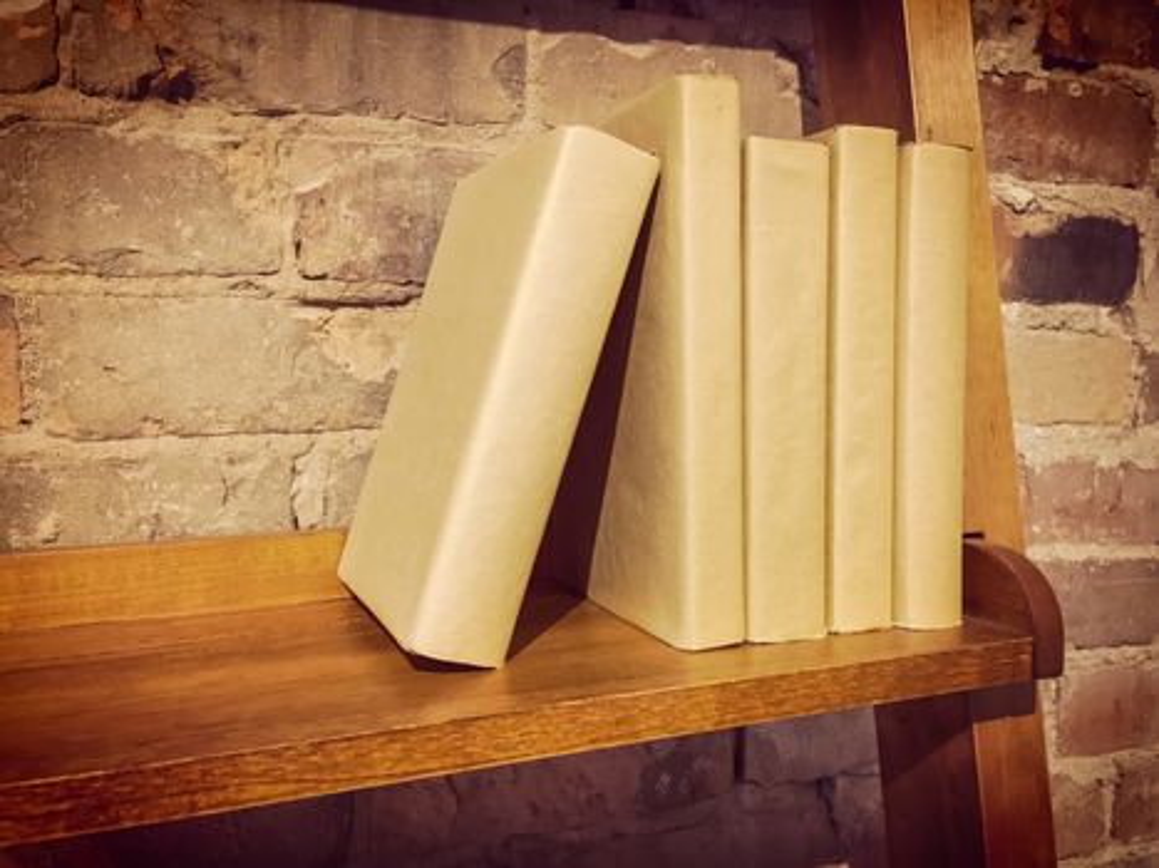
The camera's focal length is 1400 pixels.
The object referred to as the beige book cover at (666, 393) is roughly 23.1 cm long.
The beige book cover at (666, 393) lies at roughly 58.2 cm from the camera.
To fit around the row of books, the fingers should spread 29.2 cm.
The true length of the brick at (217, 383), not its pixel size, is 18.5 cm.
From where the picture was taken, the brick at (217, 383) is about 72.7 cm away.
